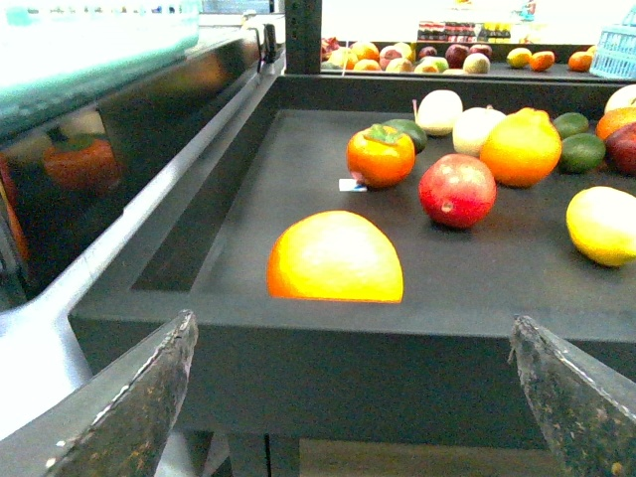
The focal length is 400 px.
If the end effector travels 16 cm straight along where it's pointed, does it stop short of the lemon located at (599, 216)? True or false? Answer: True.
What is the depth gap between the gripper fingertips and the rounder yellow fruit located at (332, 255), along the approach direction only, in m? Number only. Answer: 0.131
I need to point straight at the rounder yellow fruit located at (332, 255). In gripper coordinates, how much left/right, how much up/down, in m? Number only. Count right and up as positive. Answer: (0.001, -0.060)
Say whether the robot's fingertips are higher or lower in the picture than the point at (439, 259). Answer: Lower.
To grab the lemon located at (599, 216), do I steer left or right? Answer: right
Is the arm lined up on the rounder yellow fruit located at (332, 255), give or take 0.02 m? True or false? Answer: False.
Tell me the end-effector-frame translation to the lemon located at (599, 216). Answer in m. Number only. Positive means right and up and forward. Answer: (0.252, -0.090, 0.247)
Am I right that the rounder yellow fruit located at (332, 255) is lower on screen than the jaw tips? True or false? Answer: False.
